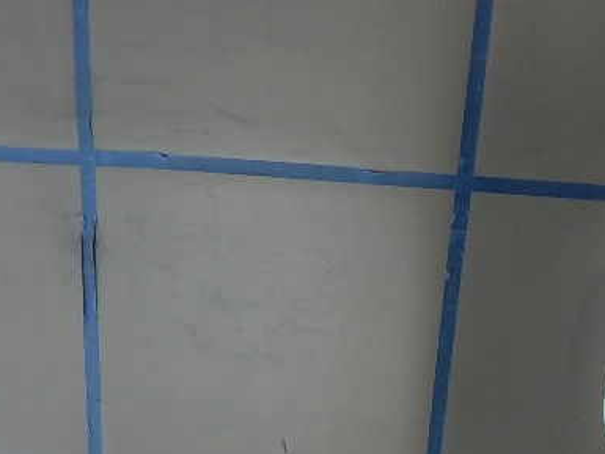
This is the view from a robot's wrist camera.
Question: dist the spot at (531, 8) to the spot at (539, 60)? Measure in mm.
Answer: 29 millimetres.

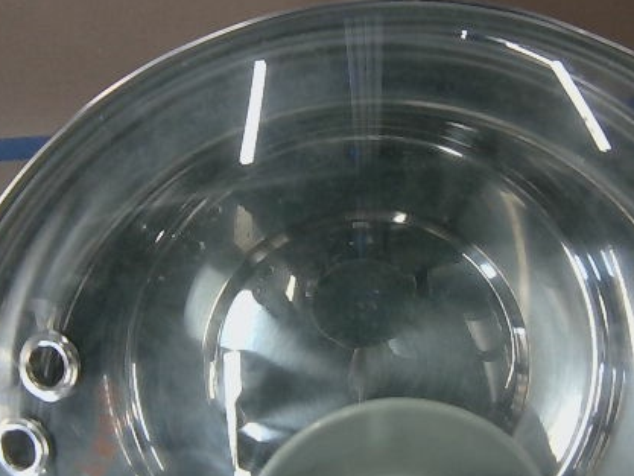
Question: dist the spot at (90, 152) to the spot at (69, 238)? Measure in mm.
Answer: 26 millimetres.

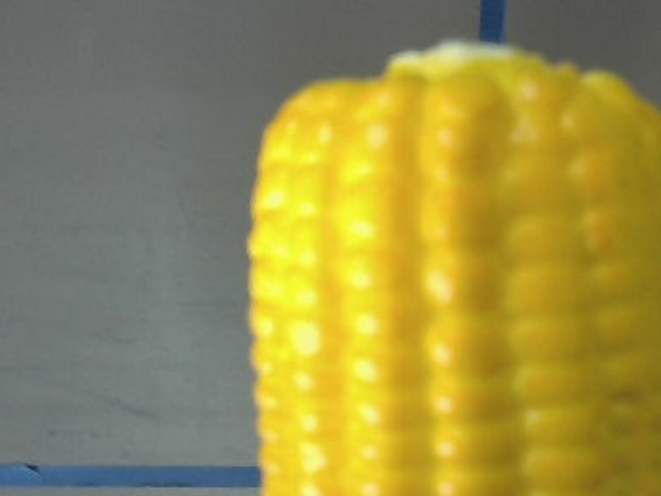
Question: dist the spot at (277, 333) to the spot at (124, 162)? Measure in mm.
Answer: 240 millimetres.

